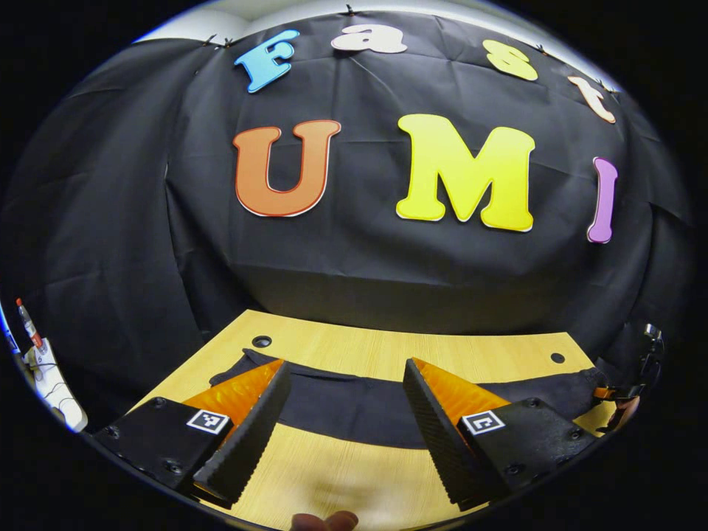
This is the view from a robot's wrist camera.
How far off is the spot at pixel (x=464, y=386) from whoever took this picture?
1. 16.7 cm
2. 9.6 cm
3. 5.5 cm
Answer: 2.
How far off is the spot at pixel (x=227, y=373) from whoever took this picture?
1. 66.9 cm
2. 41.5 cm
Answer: 2.
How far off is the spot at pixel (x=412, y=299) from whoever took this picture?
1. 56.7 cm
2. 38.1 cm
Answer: 1.
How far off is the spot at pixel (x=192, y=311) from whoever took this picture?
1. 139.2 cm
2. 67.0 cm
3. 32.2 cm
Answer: 2.
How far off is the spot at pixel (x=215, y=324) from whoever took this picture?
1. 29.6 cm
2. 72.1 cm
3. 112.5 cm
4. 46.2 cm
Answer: 2.
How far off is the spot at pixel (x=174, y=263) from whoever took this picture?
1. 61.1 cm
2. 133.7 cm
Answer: 1.
